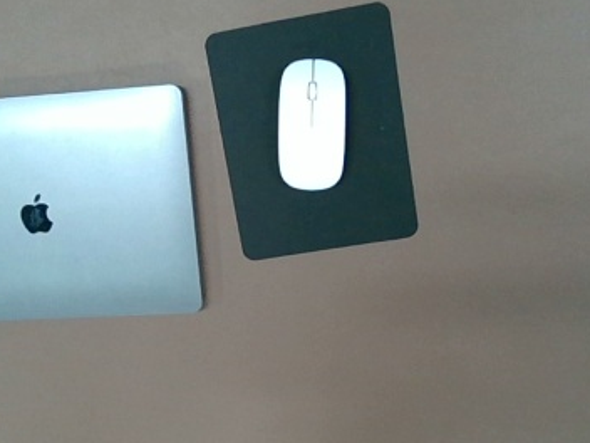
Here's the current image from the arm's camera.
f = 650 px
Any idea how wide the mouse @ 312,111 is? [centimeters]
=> It measures about 5.8 centimeters.
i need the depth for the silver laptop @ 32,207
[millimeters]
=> I'd say 609 millimeters.
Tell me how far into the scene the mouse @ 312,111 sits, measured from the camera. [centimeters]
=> About 56.3 centimeters from the camera.
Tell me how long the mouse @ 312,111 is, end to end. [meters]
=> around 0.114 meters
